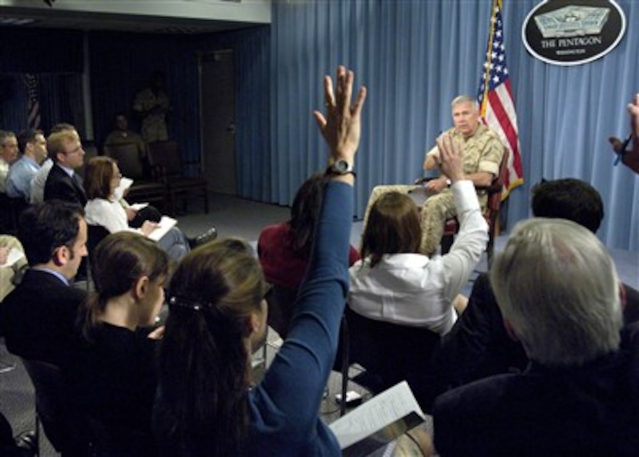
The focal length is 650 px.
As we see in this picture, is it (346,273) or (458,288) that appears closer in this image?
(346,273)

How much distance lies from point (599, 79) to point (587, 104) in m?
0.21

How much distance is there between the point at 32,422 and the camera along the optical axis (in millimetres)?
2709

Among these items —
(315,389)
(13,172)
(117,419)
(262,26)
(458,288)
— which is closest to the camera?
(315,389)

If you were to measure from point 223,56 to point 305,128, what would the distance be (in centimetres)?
189

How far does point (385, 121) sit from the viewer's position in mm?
6613

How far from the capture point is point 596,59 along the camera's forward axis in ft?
16.5

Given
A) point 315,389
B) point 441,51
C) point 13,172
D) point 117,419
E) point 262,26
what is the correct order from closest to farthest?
point 315,389
point 117,419
point 13,172
point 441,51
point 262,26

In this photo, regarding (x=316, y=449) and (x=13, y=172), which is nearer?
(x=316, y=449)

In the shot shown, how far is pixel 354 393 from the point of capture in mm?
2842

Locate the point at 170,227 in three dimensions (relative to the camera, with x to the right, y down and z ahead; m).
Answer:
(-0.85, -0.01, 3.72)

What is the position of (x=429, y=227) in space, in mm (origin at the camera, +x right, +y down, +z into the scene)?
(740, -10, 4406)

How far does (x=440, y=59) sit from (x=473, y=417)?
543 centimetres

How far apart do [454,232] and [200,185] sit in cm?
379

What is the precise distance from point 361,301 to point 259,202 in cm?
629

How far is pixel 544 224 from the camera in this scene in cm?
106

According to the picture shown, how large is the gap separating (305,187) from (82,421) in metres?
1.12

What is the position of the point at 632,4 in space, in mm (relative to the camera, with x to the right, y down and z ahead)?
(2298, -1639, 4781)

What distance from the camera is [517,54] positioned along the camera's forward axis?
5.53m

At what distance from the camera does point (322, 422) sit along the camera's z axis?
1113 mm

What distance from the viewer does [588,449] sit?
3.24 ft

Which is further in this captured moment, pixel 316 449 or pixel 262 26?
pixel 262 26

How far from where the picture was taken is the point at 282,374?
949mm
